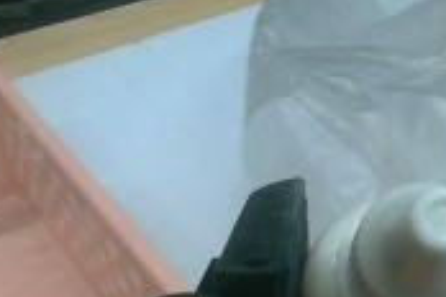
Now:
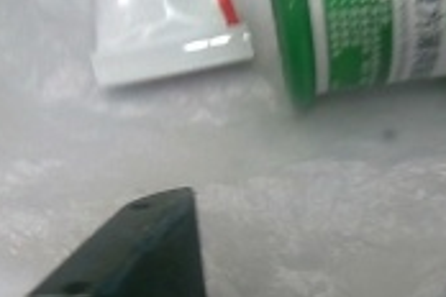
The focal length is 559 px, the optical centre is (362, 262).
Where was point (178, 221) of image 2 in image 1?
on the gripper
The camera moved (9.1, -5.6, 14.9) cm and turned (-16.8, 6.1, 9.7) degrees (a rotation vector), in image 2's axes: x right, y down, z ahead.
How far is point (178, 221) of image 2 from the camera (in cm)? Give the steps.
In image 1: it moves with the camera, so can't triangulate
Depth ~ 8.2 cm
